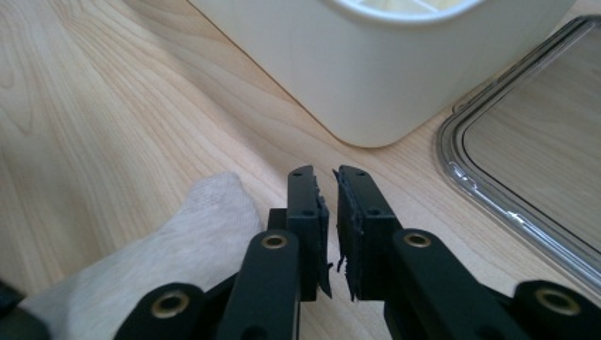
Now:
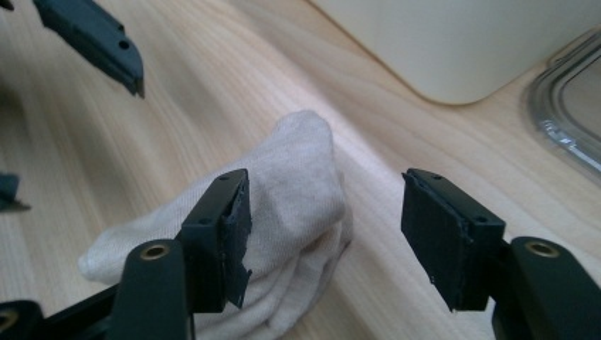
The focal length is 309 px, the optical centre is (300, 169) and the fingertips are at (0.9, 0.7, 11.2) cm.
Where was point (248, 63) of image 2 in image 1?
[173, 106]
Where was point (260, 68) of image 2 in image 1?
[184, 112]
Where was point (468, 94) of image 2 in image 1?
[380, 138]
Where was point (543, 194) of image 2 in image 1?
[450, 235]
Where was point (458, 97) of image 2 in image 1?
[373, 140]
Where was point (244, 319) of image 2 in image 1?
out of view
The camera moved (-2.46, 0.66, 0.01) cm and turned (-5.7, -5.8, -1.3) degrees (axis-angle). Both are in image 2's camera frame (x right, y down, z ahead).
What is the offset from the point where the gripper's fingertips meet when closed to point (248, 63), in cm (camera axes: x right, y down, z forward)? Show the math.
Same point in image 1: (173, 106)
Lens distortion: small
With the camera's turn undone = (173, 106) rotated by (5.7, 5.8, 1.3) degrees = (207, 74)
Disparity in x = 207 − 248 = -41 px
Pixels from centre = 207 − 300 = -93 px
Depth = (focal length × move right − pixels from centre × move ahead) / disparity = (309 × (-2.46) − (-93) × 0.01) / (-41) = (-760.14 − (-0.93)) / (-41) = -759.21 / (-41) = 18.5 cm
Right of the camera = (x − centre x) × depth / focal length = (248 − 300) × 18.5 / 309 = -3.1 cm
Down from the camera = (y − centre y) × depth / focal length = (63 − 169) × 18.5 / 309 = -6.3 cm
Offset = (right, down, depth) − fingertips = (-3.1, -6.3, 18.5) − (0.9, 0.7, 11.2) = (-4.0, -7.0, 7.3) cm
Between the fingers? no
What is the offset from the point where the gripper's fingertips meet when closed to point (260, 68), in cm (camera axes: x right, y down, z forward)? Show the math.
Same point in image 1: (184, 112)
Lens distortion: small
With the camera's turn undone = (184, 112) rotated by (5.7, 5.8, 1.3) degrees = (218, 80)
Disparity in x = 218 − 260 = -42 px
Pixels from centre = 218 − 300 = -82 px
Depth = (focal length × move right − pixels from centre × move ahead) / disparity = (309 × (-2.46) − (-82) × 0.01) / (-42) = (-760.14 − (-0.82)) / (-42) = -759.32 / (-42) = 18.1 cm
Right of the camera = (x − centre x) × depth / focal length = (260 − 300) × 18.1 / 309 = -2.3 cm
Down from the camera = (y − centre y) × depth / focal length = (68 − 169) × 18.1 / 309 = -5.9 cm
Offset = (right, down, depth) − fingertips = (-2.3, -5.9, 18.1) − (0.9, 0.7, 11.2) = (-3.2, -6.6, 6.9) cm
Between the fingers? no
